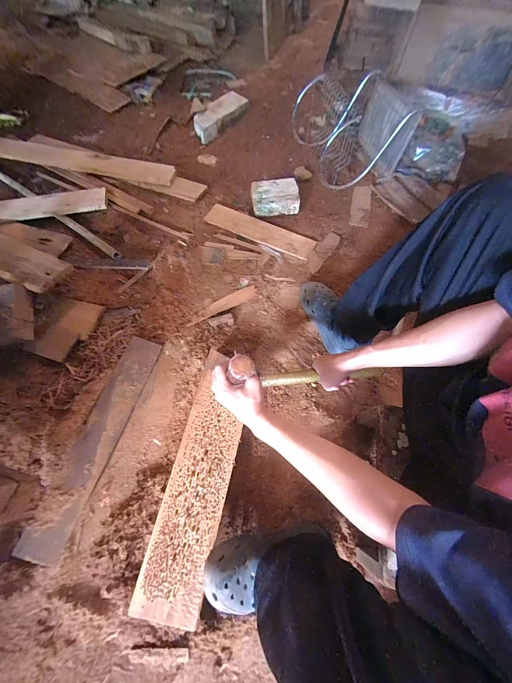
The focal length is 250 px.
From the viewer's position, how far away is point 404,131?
0.940 meters

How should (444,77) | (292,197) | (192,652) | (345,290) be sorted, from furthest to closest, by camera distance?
(444,77) > (292,197) > (345,290) > (192,652)

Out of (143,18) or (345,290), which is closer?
(345,290)

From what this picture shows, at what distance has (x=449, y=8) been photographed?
104.3 cm

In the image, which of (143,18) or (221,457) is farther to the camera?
(143,18)

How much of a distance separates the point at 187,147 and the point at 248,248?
2.206 feet

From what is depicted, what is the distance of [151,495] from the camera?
53.2 cm

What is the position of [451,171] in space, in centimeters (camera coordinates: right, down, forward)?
(90.7, -78.8, 113.9)

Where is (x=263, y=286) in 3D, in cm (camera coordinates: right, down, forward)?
(2.3, -17.8, 80.0)

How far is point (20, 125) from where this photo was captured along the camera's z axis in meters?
1.137

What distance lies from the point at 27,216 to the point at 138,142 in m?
0.584

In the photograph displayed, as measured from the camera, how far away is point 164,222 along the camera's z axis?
2.990 ft

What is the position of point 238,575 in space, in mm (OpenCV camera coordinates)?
(-31, 404, 425)

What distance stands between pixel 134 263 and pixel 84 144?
0.779 metres

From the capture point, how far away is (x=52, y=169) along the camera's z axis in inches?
38.24

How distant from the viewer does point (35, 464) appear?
553mm

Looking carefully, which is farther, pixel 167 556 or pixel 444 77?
pixel 444 77

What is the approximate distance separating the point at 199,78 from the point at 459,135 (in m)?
1.491

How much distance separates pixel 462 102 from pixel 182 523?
6.870ft

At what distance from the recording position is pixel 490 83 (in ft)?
3.979

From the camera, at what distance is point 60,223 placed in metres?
0.863

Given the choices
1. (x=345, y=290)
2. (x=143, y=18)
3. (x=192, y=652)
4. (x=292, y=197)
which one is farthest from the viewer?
(x=143, y=18)

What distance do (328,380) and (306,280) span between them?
16.79 inches
